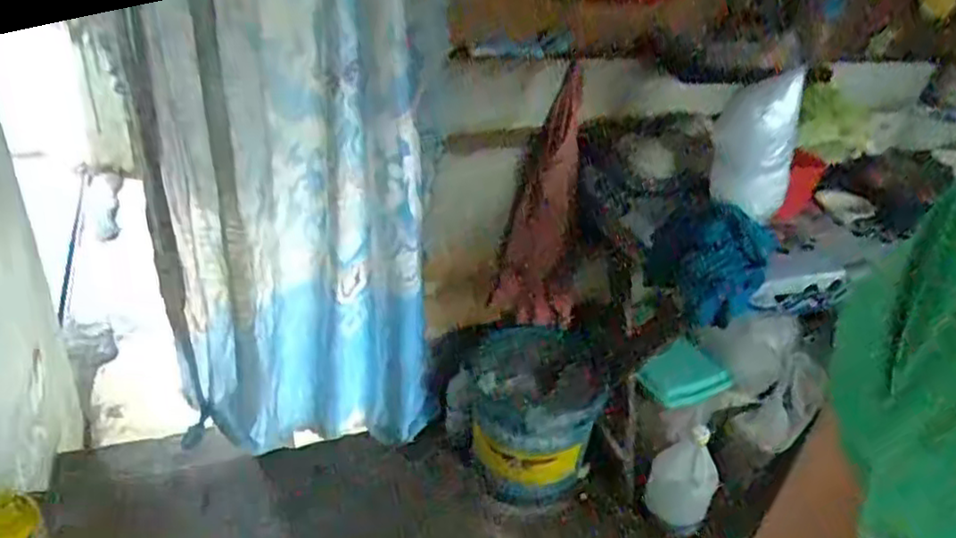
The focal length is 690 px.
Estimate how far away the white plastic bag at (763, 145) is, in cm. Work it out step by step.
Opposite edges: (783, 73), (763, 223)
Real span ≈ 25.1 cm
Span in pixels = √((783 − 763)² + (223 − 73)²) = 151 px
Depth = focal length × real span ÷ span in pixels = 690 × 25.1 ÷ 151 = 114.7 cm
